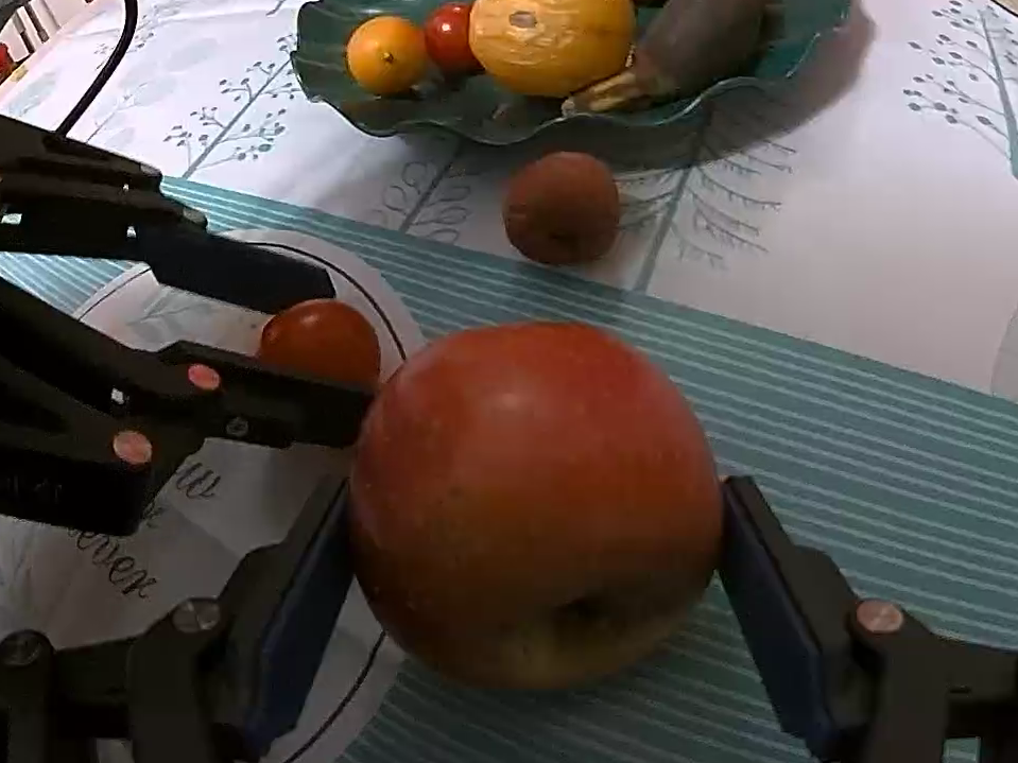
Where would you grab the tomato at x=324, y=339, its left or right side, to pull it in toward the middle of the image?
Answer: right
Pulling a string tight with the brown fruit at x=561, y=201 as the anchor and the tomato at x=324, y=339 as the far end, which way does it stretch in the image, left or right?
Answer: left
